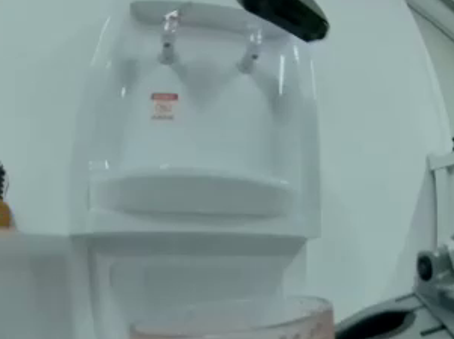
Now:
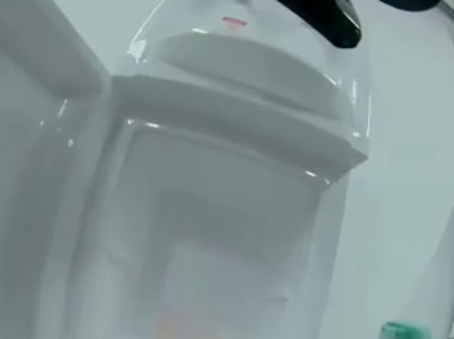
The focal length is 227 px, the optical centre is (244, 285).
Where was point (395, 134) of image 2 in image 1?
[351, 114]
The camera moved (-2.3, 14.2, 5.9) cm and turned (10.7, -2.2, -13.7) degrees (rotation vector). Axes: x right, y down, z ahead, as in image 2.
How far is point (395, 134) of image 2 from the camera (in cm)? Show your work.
Match in image 1: (351, 114)
Lens distortion: too large to triangulate
Estimated depth ≈ 50.5 cm
